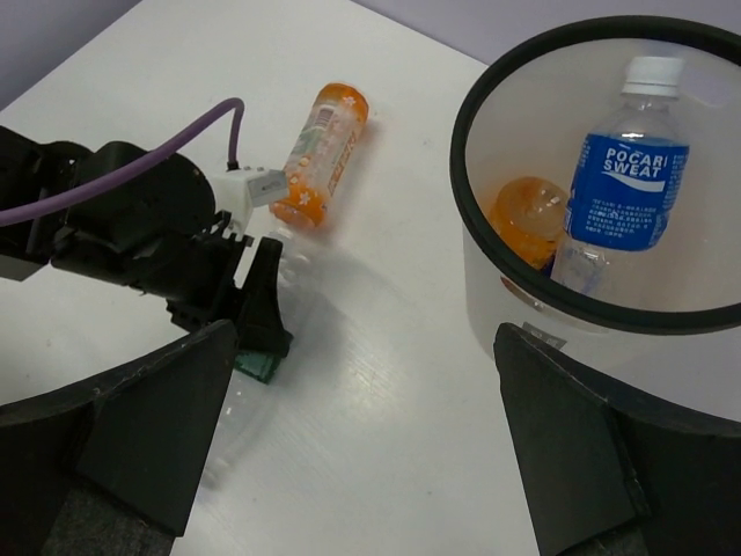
[INFO] fingertip-to-blue-labelled bottle distance: 8.6 in
